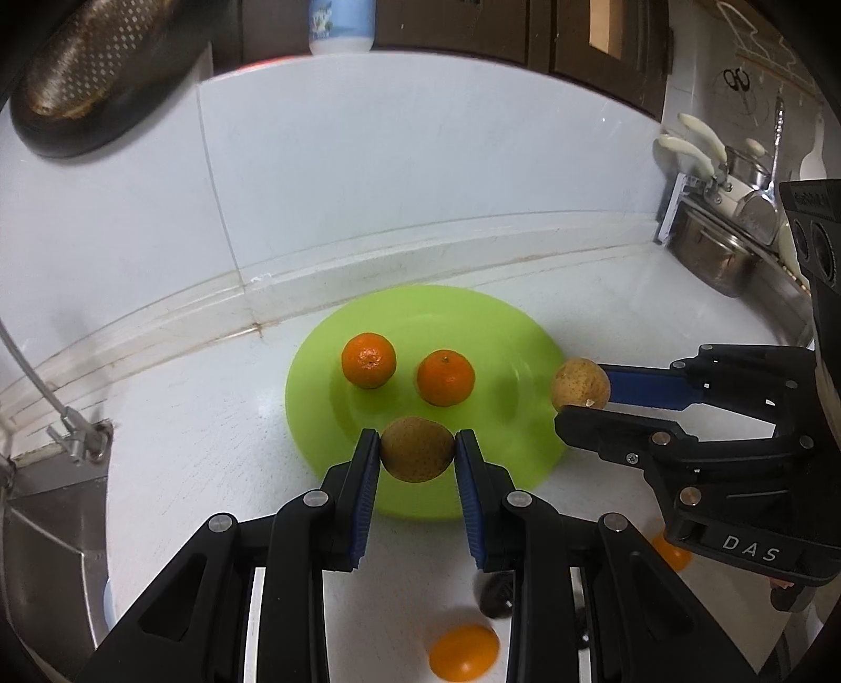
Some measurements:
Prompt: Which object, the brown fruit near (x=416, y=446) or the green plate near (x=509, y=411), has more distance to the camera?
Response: Depth comparison of the brown fruit near (x=416, y=446) and the green plate near (x=509, y=411): the farther is the green plate.

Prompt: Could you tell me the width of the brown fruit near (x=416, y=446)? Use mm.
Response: Measured across, the brown fruit near (x=416, y=446) comes to 26 mm.

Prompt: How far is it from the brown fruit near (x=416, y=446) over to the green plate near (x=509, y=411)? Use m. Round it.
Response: The green plate near (x=509, y=411) lies at a distance from the brown fruit near (x=416, y=446) of about 0.14 m.

